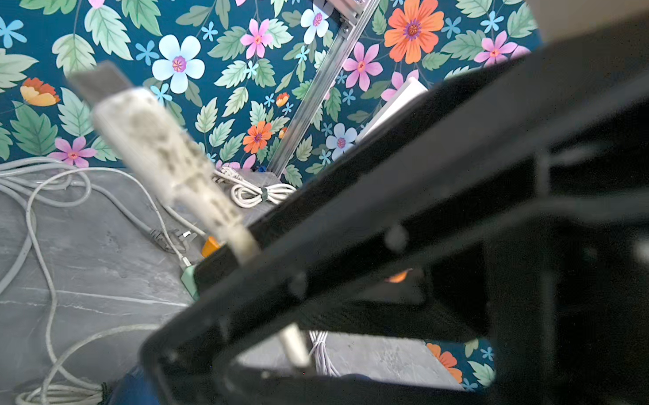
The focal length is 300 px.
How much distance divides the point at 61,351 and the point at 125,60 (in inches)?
13.85

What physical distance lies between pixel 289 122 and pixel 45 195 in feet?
1.637

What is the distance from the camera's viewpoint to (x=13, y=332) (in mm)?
256

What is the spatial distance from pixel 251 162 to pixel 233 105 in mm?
170

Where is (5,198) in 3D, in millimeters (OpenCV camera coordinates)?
(-383, -4, 342)

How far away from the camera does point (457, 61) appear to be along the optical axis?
25.28 inches

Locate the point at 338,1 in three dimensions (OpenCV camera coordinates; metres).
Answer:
(0.024, -0.359, 0.600)

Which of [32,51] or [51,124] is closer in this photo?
[32,51]

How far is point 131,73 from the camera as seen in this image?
1.415 feet

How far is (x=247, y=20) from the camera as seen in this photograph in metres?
0.510

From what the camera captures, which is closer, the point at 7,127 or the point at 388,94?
the point at 7,127

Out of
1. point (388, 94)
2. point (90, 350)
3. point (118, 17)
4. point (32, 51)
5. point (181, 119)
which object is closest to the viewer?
point (90, 350)

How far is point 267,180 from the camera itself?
0.765 meters

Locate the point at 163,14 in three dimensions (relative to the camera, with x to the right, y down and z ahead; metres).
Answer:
(-0.222, -0.241, 0.418)

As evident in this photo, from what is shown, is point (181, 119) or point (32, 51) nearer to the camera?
point (32, 51)

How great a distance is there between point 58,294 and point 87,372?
0.299 feet

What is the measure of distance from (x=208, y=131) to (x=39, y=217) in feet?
0.997

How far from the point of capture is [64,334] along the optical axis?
0.277 m

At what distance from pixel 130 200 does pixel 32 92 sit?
0.165 metres

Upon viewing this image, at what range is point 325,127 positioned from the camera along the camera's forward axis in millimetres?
780

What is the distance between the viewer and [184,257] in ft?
1.376

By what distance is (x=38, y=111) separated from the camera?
0.377 meters

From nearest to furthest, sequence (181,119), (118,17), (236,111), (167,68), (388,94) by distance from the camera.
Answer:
1. (118,17)
2. (167,68)
3. (181,119)
4. (236,111)
5. (388,94)
